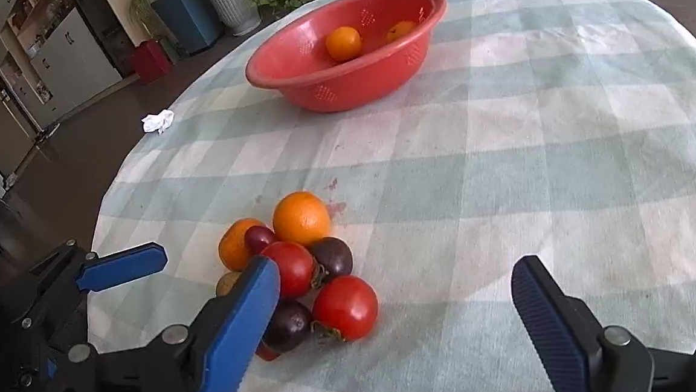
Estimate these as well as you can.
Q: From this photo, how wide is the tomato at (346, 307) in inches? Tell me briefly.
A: The tomato at (346, 307) measures 1.2 inches across.
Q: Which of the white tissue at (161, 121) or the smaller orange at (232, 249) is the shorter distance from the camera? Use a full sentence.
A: Of the white tissue at (161, 121) and the smaller orange at (232, 249), the one in front from the camera's view is the smaller orange.
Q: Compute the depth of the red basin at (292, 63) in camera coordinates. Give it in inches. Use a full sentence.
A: The camera sees the red basin at (292, 63) at a depth of 14.9 inches.
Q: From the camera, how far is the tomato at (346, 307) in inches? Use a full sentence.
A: The tomato at (346, 307) lies at roughly 6.5 inches from the camera.
